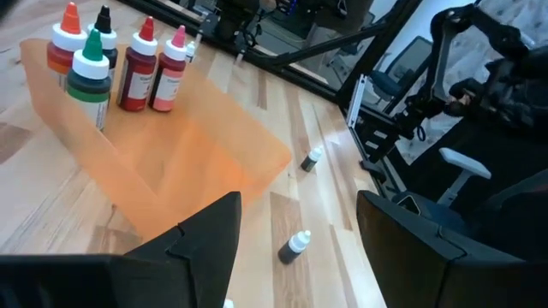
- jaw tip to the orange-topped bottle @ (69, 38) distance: 286 mm.
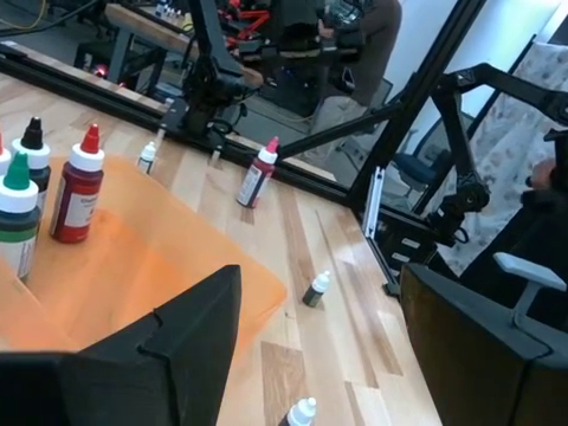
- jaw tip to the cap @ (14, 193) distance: 254 mm.
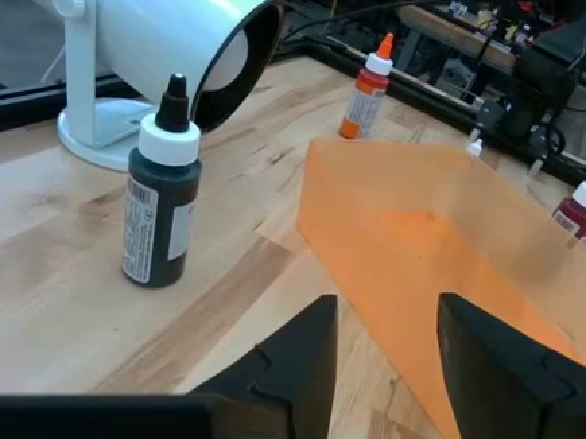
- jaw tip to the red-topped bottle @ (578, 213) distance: 330 mm.
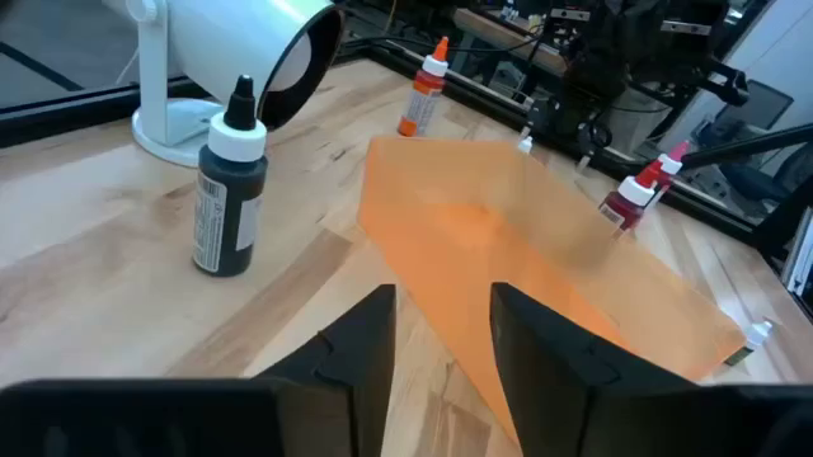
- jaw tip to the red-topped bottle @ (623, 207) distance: 330 mm.
